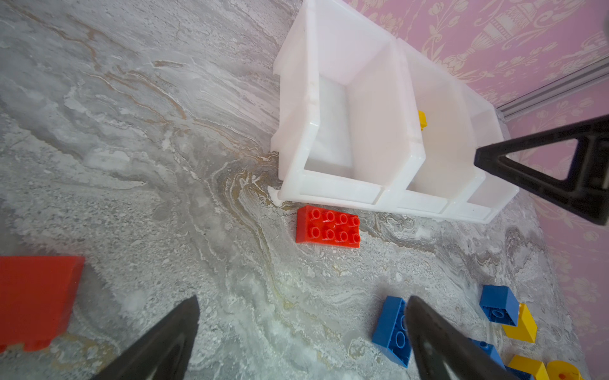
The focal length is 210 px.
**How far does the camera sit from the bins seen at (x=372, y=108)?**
approximately 0.250 meters

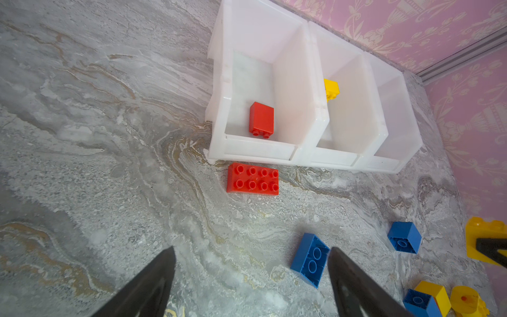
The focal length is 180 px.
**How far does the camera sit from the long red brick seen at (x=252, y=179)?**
approximately 0.218 meters

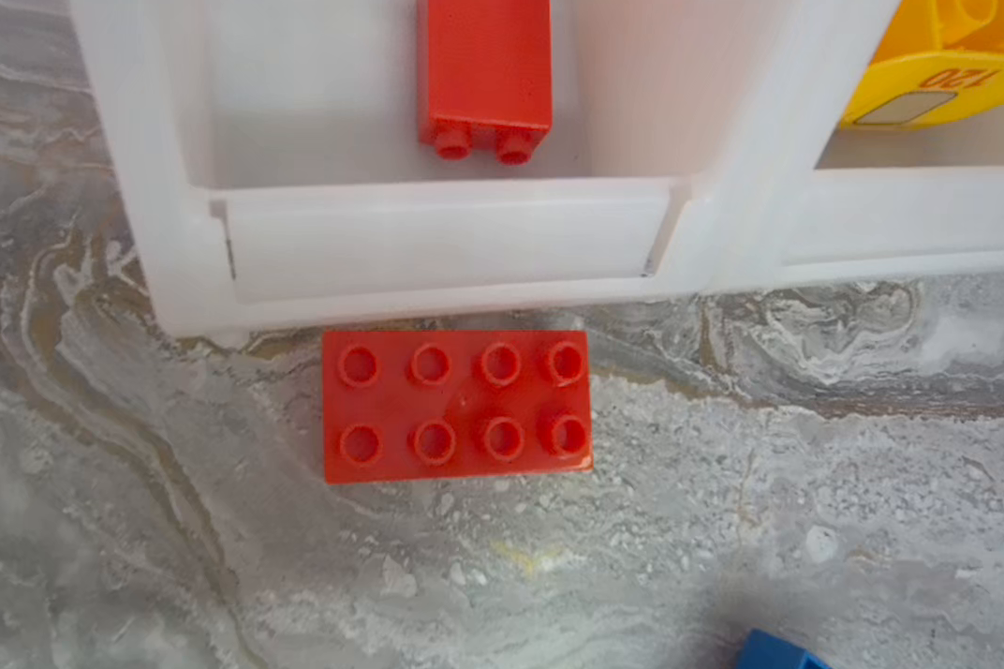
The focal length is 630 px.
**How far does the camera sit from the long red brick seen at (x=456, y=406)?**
approximately 0.145 meters

